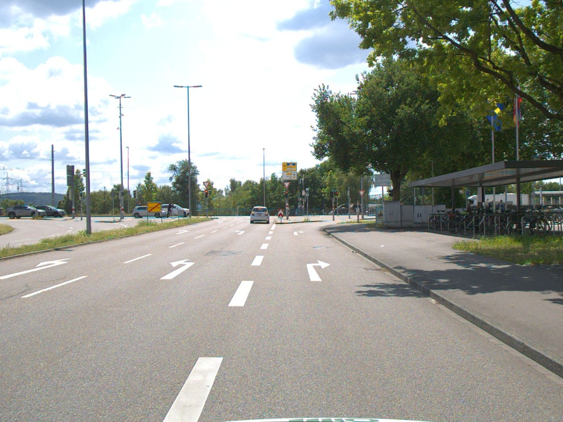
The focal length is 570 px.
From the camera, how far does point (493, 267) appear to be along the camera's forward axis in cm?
1278

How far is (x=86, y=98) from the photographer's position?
26090mm

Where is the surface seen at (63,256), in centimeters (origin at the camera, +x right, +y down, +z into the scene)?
(-668, 132, 1770)

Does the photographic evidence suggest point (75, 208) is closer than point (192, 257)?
No

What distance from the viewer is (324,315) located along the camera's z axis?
26.2 feet

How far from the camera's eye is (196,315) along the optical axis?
808 centimetres

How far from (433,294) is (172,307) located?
15.0 ft

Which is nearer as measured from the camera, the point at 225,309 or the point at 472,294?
the point at 225,309

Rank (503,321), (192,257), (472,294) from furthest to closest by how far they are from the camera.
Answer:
(192,257) > (472,294) > (503,321)

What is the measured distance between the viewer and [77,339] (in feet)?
21.9

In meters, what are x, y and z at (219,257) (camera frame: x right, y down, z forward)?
(-1.91, 1.36, 17.68)

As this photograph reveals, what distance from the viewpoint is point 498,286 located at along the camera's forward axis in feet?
33.1

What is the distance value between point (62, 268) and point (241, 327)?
8.63 metres

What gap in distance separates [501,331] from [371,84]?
29.5m

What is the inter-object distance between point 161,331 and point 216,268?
23.9ft

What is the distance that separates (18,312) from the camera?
8.34 meters

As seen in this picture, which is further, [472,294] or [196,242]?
[196,242]

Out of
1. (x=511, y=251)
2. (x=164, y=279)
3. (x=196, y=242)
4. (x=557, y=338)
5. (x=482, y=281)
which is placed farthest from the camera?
(x=196, y=242)

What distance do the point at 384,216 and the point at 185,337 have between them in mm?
28895

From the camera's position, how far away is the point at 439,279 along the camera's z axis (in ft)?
37.1

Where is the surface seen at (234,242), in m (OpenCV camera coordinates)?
(-2.02, 1.30, 24.76)

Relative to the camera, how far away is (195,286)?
36.5 feet

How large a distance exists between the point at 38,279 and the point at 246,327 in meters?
6.71
